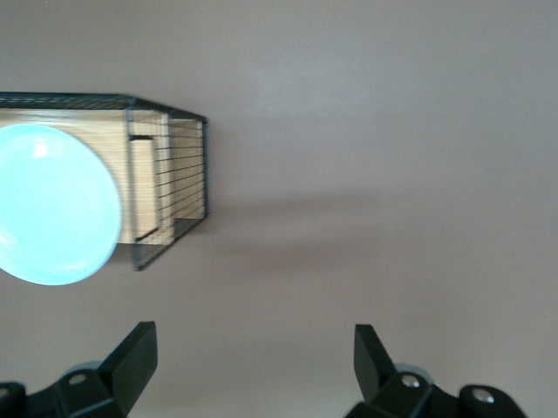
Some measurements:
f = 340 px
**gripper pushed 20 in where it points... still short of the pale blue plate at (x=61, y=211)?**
Nope.

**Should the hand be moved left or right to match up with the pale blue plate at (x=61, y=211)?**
Left.

